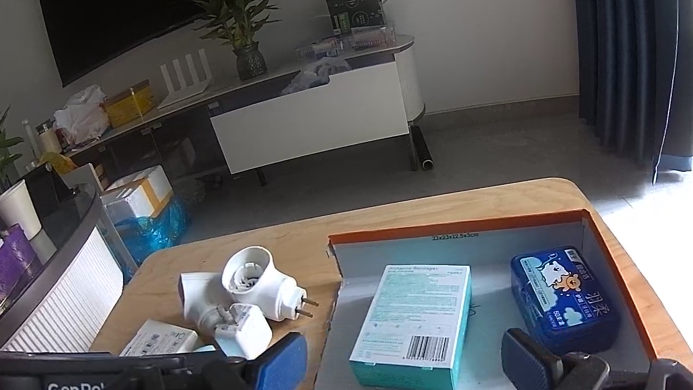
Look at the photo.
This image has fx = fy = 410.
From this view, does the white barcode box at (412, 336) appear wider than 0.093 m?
Nope.

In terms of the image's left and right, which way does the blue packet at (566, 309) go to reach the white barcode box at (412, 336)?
Left.

